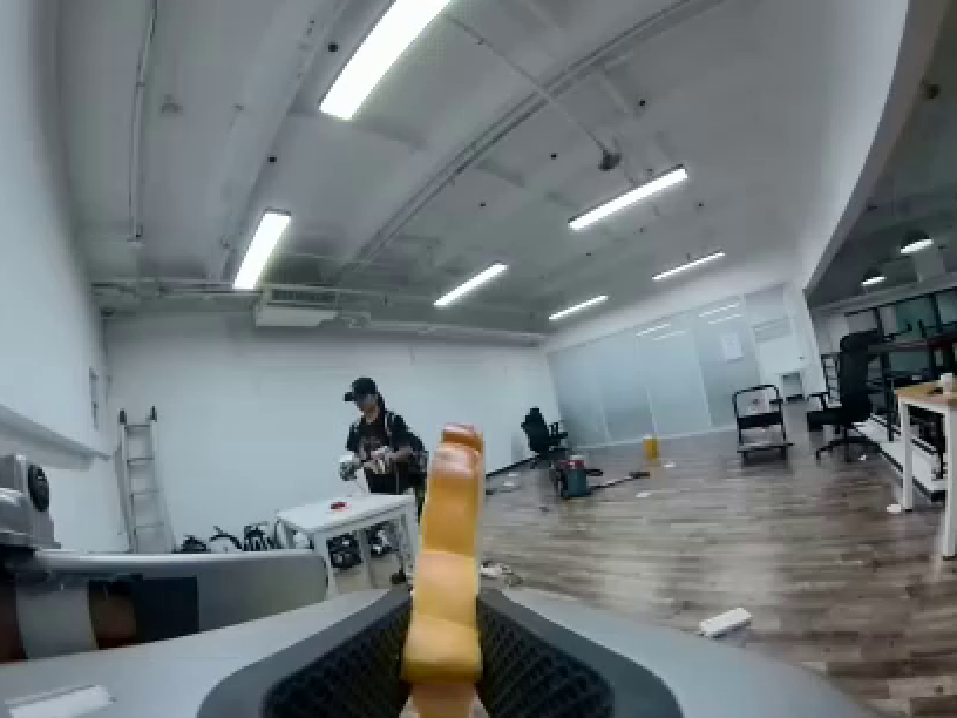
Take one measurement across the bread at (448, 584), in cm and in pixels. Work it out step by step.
Real size ≈ 2.1 cm
Edges: (413, 584), (479, 584)
Apparent size = 479 - 413 = 66 px
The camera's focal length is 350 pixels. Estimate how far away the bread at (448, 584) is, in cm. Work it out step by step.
Distance = focal length · real size / apparent size = 350 · 2.1 / 66 = 11.1 cm
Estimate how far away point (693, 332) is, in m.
5.154
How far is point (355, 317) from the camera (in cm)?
465.5
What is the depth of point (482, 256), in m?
5.227
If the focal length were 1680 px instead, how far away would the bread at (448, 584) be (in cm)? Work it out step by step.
Distance = focal length · real size / apparent size = 1680 · 2.1 / 66 = 53.5 cm
